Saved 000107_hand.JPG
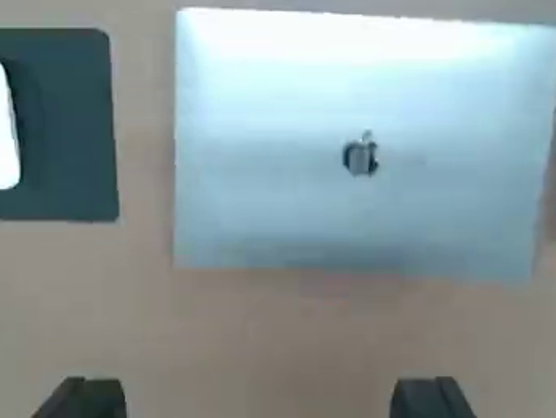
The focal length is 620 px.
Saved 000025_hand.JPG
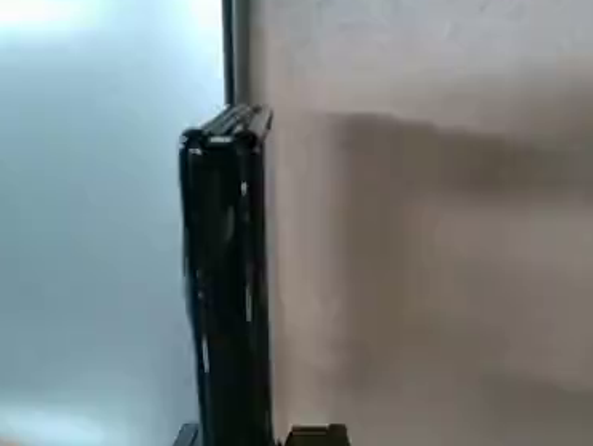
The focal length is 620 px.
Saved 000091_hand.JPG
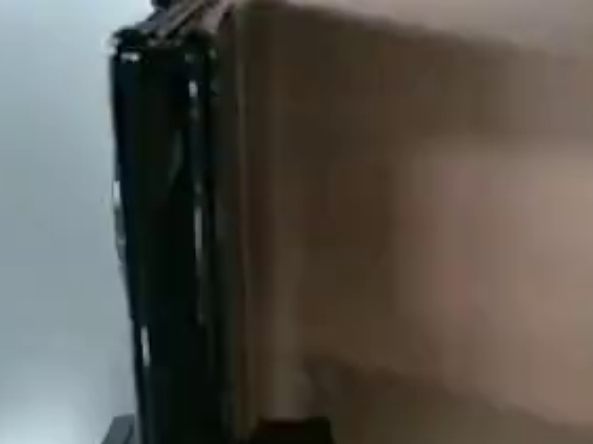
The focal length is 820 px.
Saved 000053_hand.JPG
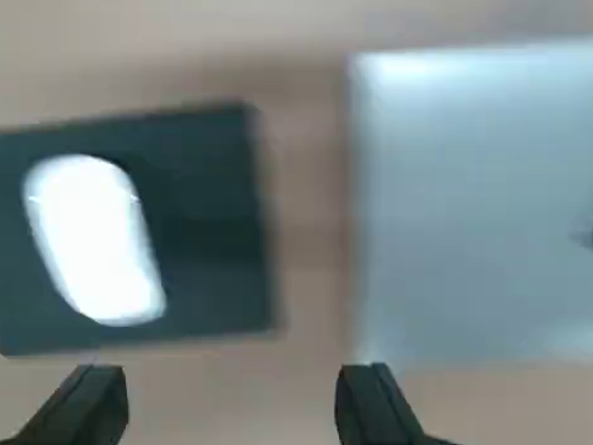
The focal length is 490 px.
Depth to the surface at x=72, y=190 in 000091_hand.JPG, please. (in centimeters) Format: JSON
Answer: {"result_cm": 18.2}
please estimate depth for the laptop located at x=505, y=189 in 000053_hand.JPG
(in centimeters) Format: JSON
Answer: {"result_cm": 30.5}
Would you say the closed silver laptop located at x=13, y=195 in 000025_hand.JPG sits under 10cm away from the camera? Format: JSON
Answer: {"result": false}
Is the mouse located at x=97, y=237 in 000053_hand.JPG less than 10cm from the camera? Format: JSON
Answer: {"result": false}
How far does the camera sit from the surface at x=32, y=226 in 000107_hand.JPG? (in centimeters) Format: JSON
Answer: {"result_cm": 55.2}
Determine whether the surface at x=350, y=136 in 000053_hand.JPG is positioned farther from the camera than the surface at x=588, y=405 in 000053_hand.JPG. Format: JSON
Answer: {"result": false}
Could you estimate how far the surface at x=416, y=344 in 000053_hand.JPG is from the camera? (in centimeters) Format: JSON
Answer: {"result_cm": 34.3}
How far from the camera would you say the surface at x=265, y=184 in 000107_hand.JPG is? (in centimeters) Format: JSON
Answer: {"result_cm": 51.9}
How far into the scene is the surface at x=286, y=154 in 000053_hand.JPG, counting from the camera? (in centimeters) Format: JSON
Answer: {"result_cm": 29.7}
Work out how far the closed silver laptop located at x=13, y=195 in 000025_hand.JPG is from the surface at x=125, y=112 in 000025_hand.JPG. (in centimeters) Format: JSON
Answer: {"result_cm": 6.7}
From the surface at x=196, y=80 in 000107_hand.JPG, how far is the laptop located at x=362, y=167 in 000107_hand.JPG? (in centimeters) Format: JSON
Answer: {"result_cm": 15.2}
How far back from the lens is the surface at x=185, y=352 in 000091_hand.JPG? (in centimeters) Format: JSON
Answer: {"result_cm": 9.9}
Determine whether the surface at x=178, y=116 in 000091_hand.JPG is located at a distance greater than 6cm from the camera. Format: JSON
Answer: {"result": true}
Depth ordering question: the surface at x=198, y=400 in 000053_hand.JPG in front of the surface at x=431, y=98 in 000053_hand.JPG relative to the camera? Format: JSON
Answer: {"result": false}
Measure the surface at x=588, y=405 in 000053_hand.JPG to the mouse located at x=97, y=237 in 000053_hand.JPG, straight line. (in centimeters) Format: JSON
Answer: {"result_cm": 37.7}
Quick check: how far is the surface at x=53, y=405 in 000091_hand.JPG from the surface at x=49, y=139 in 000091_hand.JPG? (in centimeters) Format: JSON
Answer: {"result_cm": 7.2}
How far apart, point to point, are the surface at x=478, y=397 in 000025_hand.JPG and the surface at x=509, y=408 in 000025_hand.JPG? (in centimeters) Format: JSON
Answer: {"result_cm": 1.0}
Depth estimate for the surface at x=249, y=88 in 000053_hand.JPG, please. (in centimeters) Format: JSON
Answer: {"result_cm": 28.1}
